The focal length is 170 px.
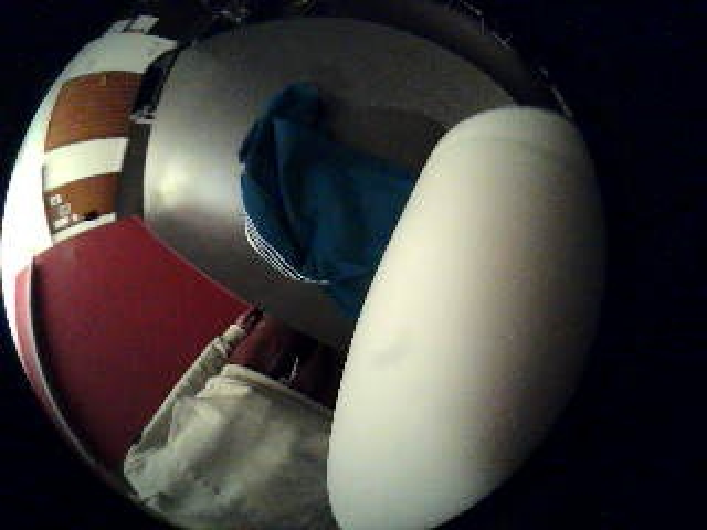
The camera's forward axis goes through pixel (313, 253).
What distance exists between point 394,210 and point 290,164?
6.00 inches

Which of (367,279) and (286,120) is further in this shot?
(367,279)

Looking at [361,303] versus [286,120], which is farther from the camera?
[361,303]

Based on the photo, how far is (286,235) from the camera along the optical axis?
24.6cm

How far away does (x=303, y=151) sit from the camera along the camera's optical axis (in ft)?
0.660

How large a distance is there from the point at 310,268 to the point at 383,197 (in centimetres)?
15.2

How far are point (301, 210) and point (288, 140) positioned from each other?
0.320 feet

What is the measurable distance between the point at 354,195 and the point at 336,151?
2.54 inches

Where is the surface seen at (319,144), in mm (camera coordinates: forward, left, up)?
(199, -7, 142)

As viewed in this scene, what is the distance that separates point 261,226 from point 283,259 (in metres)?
0.062

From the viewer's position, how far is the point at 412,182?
20.0 cm

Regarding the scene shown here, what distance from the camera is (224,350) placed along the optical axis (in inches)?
17.58

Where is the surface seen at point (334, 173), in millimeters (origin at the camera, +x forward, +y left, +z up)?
(216, -28, 108)

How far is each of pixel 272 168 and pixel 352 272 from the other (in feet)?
0.623

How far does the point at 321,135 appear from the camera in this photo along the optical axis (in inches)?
7.65

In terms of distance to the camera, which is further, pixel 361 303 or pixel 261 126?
pixel 361 303

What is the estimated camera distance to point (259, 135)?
18.9 centimetres

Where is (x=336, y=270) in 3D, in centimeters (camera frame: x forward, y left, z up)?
(26.6, -3.6, -2.7)

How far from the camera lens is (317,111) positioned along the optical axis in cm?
20.2

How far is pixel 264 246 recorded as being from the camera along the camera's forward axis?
0.269 meters

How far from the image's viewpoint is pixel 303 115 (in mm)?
195
